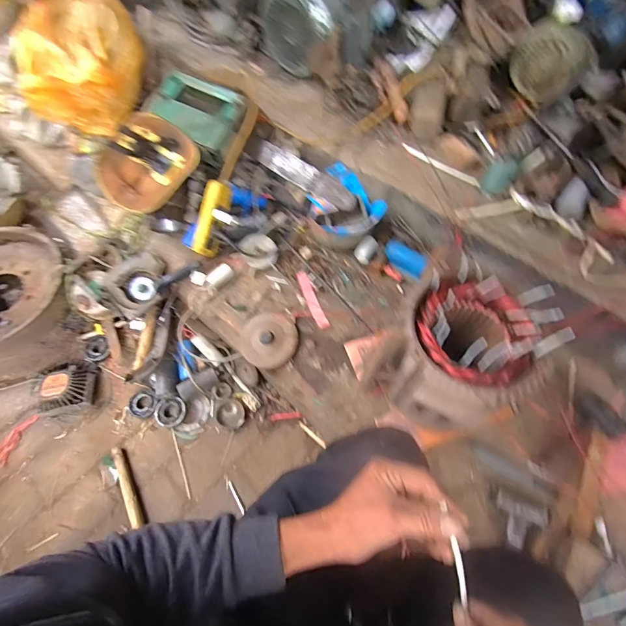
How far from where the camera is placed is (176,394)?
1009 mm

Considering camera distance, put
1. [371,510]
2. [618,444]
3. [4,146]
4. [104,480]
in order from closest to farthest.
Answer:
[371,510]
[618,444]
[104,480]
[4,146]

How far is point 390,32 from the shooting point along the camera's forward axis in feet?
3.64

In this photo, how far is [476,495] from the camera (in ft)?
2.48

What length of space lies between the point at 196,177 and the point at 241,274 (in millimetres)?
336

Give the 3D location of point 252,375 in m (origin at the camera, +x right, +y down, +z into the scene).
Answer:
(-0.170, 0.174, 1.027)

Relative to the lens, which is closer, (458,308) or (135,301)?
(458,308)

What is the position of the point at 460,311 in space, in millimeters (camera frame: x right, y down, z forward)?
(288, -3, 718)

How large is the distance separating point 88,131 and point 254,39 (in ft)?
1.96

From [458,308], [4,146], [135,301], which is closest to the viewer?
[458,308]

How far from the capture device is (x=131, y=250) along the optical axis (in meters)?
1.08

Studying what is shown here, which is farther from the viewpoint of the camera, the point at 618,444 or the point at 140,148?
the point at 140,148

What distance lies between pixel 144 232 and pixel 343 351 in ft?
2.29

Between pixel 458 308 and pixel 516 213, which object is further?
pixel 516 213

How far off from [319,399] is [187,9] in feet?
4.54

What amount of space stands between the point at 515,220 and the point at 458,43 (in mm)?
580

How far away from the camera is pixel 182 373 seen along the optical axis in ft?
3.36

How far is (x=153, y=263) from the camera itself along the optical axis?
1038 mm

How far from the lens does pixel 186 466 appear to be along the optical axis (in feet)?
3.15

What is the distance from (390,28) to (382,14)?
0.144 ft

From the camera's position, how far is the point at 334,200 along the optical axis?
3.377 ft

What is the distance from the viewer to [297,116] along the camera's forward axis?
3.638ft

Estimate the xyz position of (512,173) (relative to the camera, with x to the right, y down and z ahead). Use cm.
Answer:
(47.3, -33.1, 87.2)
